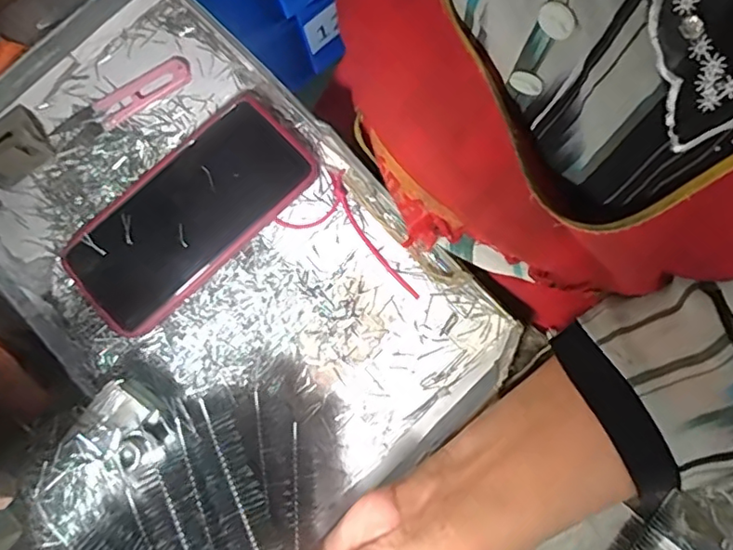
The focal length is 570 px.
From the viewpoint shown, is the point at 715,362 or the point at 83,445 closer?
the point at 715,362

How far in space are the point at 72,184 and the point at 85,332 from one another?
0.101 m

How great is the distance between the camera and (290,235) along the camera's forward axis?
0.375 meters

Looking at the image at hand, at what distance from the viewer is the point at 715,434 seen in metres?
0.242

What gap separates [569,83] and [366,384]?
0.732 feet

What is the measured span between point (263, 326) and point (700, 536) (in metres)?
0.290

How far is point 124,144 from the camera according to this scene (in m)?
0.387

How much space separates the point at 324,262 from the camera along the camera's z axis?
0.372m

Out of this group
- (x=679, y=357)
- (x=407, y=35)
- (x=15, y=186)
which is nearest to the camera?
(x=407, y=35)

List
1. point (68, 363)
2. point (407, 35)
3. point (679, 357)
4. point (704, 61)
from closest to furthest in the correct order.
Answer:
point (704, 61)
point (407, 35)
point (679, 357)
point (68, 363)

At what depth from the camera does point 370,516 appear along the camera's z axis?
26.0 centimetres

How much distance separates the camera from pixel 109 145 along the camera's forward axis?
15.29 inches

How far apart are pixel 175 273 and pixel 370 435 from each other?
6.14 inches

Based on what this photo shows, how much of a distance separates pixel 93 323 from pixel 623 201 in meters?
0.316

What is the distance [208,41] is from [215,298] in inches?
7.28

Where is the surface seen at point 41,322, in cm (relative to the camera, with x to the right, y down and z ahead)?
(-19.7, 2.8, 35.4)

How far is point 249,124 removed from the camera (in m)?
0.364

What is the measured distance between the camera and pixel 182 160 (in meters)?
0.366

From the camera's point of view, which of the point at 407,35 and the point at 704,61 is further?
the point at 407,35

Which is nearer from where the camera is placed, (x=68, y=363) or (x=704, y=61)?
(x=704, y=61)

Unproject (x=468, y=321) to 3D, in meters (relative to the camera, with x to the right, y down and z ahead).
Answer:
(0.065, 0.029, 0.360)

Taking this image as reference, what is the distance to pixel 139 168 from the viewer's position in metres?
0.386

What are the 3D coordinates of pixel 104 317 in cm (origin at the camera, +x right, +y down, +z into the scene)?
(-16.2, 2.5, 36.0)
